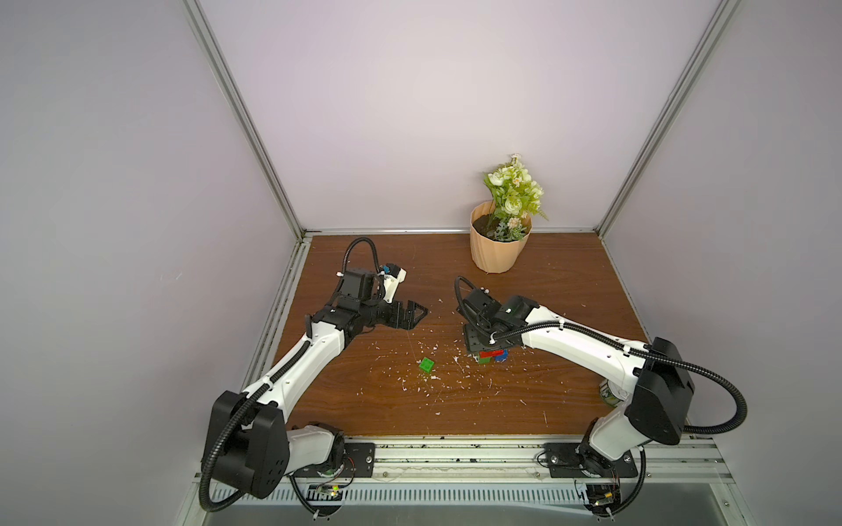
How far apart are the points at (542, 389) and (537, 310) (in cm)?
41.4
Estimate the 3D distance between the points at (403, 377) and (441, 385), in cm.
10.7
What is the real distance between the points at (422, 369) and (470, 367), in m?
0.135
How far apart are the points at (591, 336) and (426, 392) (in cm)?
50.5
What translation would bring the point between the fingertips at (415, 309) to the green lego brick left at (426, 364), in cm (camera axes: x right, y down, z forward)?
2.8, 16.3, 5.8
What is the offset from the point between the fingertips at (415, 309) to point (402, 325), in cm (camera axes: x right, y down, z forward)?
-2.7, 2.2, -9.4
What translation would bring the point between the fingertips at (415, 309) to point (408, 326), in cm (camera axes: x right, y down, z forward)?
-1.3, 2.2, -10.1
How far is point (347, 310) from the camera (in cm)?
65.6
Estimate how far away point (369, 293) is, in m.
0.687
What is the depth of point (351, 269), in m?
0.689
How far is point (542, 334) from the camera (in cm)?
52.5
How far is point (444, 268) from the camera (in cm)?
112.7
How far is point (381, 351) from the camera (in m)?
0.933
